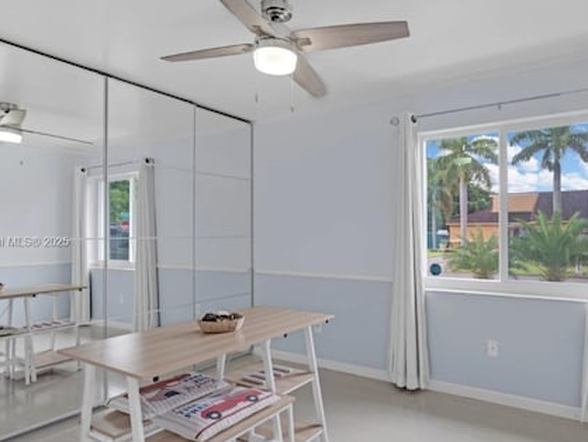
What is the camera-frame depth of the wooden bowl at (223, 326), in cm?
217.8
